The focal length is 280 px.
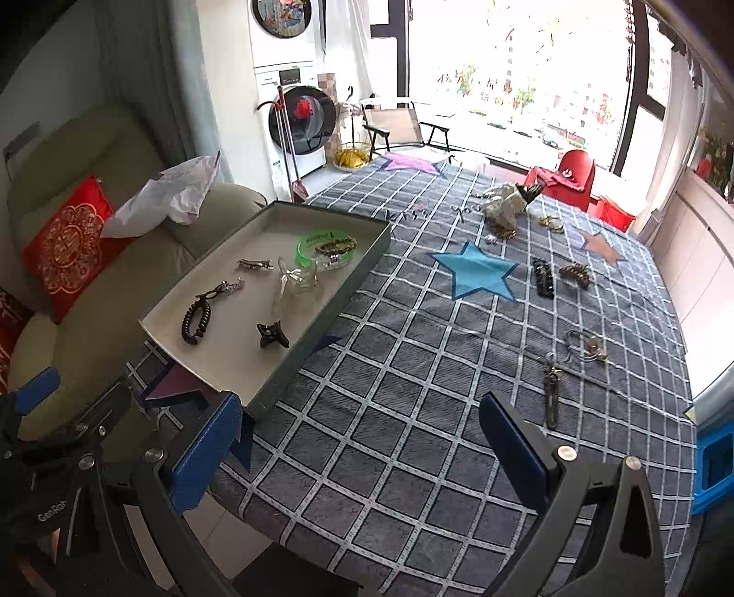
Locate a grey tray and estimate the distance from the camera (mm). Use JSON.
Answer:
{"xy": [304, 337], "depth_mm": 253}

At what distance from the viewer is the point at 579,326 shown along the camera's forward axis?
28.1 cm

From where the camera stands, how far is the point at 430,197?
0.49 metres

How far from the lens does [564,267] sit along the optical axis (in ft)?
1.14

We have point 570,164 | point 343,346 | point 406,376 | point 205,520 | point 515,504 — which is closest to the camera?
point 515,504

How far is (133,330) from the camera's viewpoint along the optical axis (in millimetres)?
473

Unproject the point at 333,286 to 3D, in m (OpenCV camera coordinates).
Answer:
(-0.030, -0.033, 0.334)

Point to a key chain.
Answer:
(553, 391)

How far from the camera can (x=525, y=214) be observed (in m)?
0.46

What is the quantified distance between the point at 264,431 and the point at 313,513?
0.273 feet

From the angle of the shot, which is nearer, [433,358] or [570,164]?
[433,358]

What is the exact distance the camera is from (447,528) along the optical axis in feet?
0.54

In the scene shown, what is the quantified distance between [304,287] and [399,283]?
0.11 metres

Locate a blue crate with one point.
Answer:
(714, 469)

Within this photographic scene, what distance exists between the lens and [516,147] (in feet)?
5.32

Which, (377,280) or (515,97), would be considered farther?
(515,97)

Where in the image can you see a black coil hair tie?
[197, 319]

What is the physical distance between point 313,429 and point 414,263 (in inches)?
9.39

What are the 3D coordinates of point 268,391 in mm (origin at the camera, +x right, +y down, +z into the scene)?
(-76, 65, 223)

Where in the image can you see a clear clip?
(294,285)

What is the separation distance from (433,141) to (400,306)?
1840 millimetres

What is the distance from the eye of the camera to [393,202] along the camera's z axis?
1.553 ft

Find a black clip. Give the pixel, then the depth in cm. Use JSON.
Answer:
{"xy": [544, 278], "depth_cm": 33.3}
